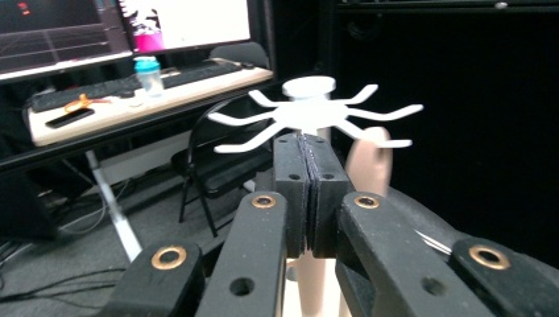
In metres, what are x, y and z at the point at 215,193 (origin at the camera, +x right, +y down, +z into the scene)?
(-0.267, 0.146, 1.203)

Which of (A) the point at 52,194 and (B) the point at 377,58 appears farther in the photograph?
(A) the point at 52,194

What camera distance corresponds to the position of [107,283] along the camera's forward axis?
130.9cm

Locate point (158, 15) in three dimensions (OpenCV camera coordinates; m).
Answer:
(-0.589, -0.701, 1.391)

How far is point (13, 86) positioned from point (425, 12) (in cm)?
175.4

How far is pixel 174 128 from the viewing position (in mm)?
1775

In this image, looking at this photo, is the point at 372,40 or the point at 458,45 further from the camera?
the point at 372,40

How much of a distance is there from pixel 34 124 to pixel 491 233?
6.184ft

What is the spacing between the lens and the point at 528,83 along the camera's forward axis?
0.944 metres

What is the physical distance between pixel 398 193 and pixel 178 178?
144.0cm

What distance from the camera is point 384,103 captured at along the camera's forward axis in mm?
1394

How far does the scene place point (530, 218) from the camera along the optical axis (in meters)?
1.101

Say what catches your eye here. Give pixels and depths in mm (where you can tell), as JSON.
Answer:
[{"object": "beige utensil handle", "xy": [367, 164]}, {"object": "desk", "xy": [132, 105], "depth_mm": 1140}]

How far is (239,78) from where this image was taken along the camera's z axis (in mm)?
1401

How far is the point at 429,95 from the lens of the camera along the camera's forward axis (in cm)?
120.6

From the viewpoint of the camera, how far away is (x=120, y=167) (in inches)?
61.18

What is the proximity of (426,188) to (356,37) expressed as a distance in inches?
31.34
